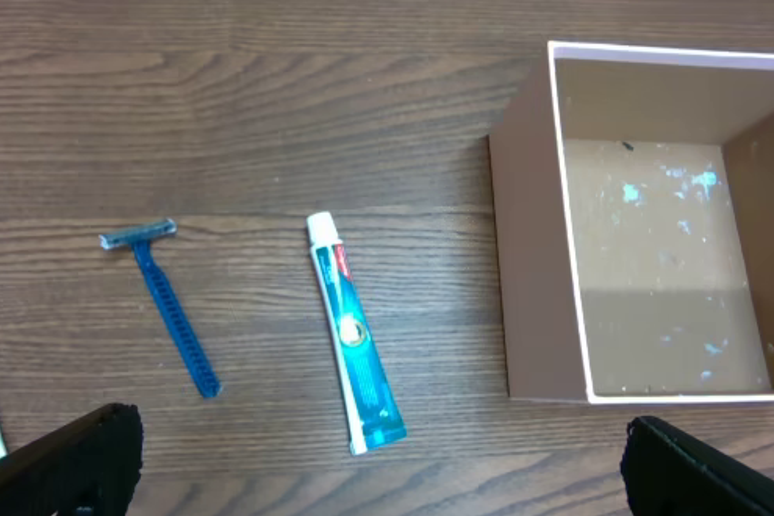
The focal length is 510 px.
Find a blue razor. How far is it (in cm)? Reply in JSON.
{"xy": [136, 236], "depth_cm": 30.3}
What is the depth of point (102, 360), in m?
0.296
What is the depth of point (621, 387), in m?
0.325
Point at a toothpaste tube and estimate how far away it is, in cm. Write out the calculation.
Position in the image: (376, 426)
Edge pixels: (335, 229), (379, 446)
Span in the image = √((379 − 335)² + (446 − 229)²) = 221 px
Actual span ≈ 13.1 cm
Depth = focal length × actual span ÷ span in the image = 510 × 13.1 ÷ 221 = 30.2 cm
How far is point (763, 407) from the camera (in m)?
0.333
